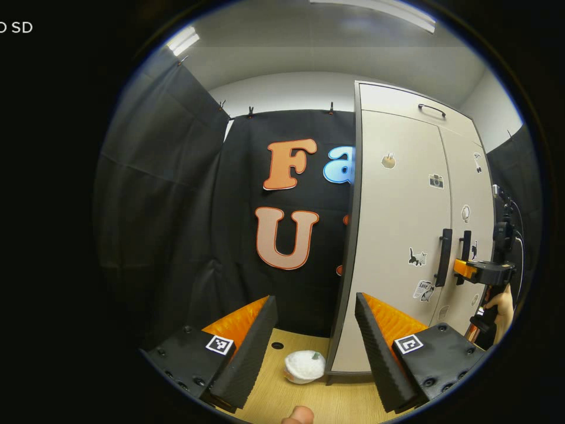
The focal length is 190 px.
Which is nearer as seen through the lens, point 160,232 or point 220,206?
point 160,232

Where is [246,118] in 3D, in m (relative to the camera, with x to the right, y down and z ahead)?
(-0.290, -0.772, 1.210)

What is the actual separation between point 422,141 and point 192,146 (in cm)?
106.6

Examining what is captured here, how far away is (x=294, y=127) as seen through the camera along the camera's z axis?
42.22 inches

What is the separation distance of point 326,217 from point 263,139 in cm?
69.5

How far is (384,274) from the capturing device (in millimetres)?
343

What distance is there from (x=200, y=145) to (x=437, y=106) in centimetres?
118.1

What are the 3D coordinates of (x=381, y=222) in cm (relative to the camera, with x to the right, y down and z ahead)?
(21.1, 2.6, 36.1)

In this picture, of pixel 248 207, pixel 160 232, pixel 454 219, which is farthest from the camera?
pixel 248 207

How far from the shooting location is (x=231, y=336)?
82 millimetres

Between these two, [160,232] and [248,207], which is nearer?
[160,232]

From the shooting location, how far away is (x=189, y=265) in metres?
0.972

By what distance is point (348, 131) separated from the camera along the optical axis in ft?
3.039

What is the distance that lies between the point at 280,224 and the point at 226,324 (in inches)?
36.24

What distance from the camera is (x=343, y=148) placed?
3.011 ft

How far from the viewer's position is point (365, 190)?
0.379 m

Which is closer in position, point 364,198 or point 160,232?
point 364,198

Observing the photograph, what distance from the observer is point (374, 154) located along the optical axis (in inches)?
15.10

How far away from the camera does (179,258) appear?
2.929 ft

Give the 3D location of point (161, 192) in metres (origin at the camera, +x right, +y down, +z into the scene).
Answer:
(-0.583, -0.103, 0.752)

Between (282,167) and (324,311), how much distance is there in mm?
944

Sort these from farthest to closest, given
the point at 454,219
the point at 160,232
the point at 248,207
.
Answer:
1. the point at 248,207
2. the point at 160,232
3. the point at 454,219

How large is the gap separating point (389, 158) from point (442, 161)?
164 mm
